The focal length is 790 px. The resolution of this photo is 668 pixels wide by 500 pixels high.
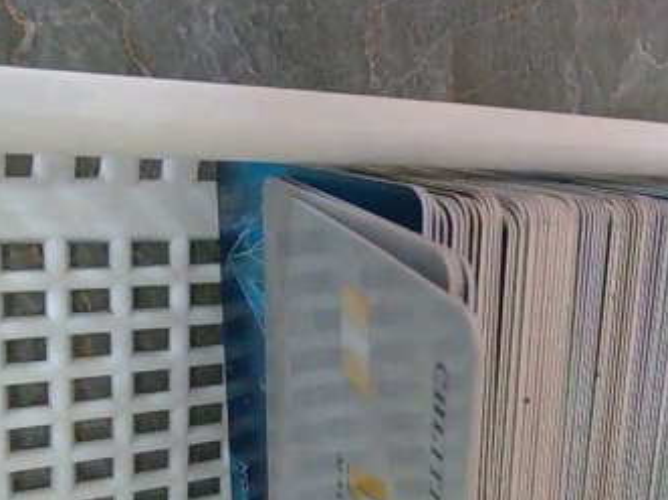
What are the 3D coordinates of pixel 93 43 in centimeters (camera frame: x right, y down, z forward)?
(-3.6, -3.1, 12.7)

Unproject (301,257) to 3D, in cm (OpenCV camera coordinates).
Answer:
(-0.4, 0.1, 10.1)

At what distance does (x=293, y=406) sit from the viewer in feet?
0.353

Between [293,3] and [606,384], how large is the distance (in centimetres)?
8.2

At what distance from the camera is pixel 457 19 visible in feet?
0.504

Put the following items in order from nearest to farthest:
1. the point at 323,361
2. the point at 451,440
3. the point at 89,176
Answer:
1. the point at 451,440
2. the point at 323,361
3. the point at 89,176

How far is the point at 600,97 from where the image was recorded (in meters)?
0.174

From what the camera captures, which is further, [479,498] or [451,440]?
[479,498]

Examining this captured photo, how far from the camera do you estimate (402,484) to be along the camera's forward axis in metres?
0.077

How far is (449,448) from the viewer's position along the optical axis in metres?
0.068

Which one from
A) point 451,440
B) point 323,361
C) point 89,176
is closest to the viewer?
point 451,440

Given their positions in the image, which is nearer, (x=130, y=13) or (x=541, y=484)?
(x=541, y=484)

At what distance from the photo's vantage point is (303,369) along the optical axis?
0.103 metres

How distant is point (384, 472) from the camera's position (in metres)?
0.080

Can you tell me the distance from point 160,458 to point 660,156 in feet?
0.338

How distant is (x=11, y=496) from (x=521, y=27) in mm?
128

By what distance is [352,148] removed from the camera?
0.364 ft

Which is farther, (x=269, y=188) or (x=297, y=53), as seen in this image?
(x=297, y=53)

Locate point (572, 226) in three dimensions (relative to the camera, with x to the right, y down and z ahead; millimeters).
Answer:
(31, -3, 101)

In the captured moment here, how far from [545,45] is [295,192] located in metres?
0.087

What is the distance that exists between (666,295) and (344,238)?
0.176 ft

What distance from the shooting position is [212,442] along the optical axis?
0.143m
